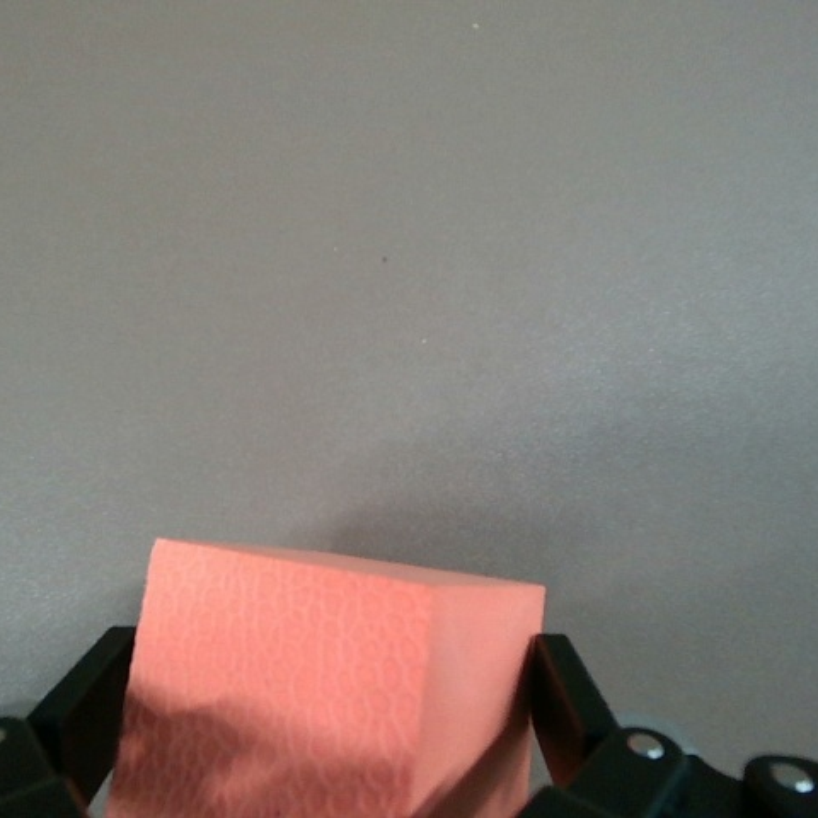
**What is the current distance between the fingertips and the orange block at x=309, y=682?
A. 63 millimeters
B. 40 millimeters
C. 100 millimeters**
A.

